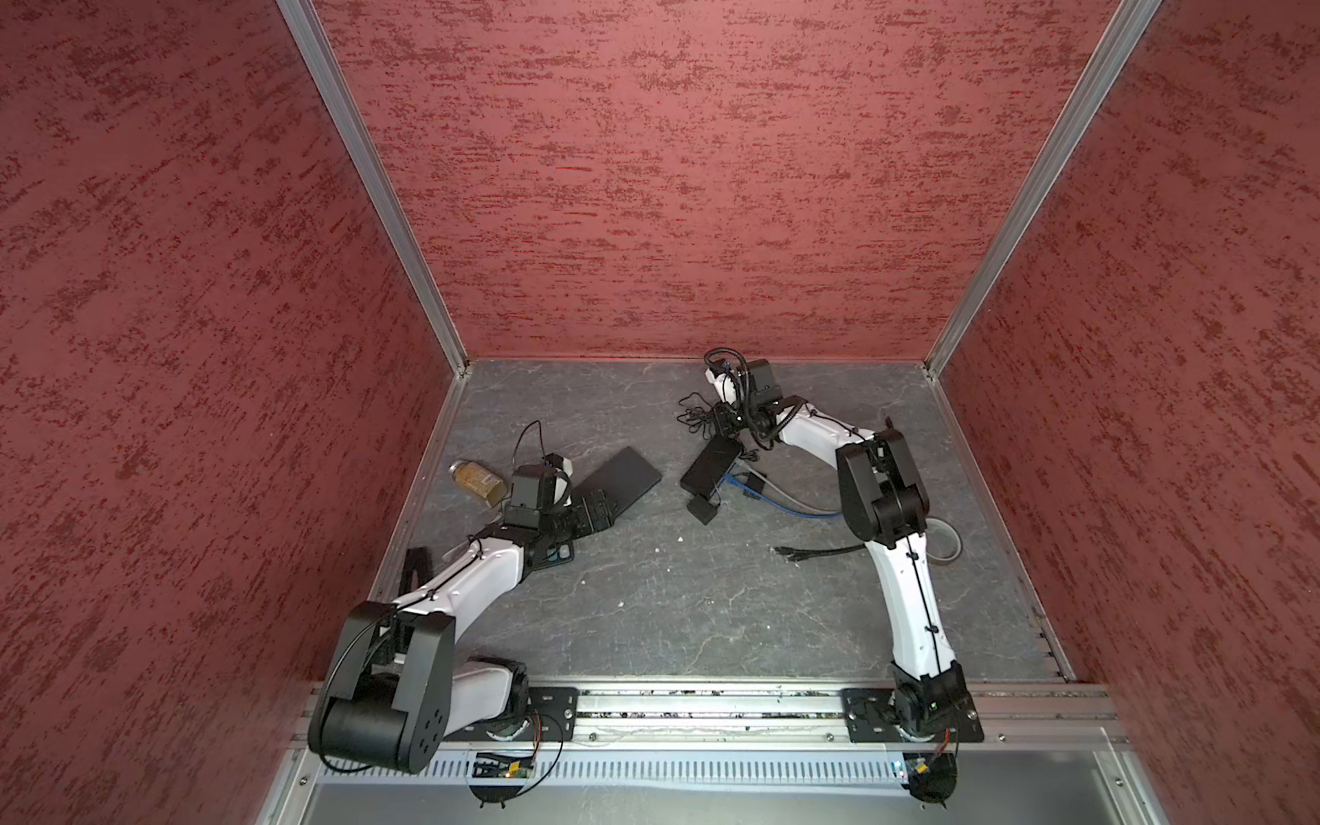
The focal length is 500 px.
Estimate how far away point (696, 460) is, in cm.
102.2
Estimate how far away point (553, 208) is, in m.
0.958
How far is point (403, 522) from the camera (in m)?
1.013
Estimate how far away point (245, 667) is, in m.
0.650
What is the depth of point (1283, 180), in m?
0.560
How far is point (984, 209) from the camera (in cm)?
97.2
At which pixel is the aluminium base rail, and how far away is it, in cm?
(1055, 720), 76.9 cm
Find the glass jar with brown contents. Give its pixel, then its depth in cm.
(485, 485), 95.7 cm
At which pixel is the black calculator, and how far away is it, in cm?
(560, 550), 90.7 cm
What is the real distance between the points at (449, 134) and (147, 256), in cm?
48.5
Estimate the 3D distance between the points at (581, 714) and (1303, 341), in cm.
101.1
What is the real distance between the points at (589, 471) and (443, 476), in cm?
29.7
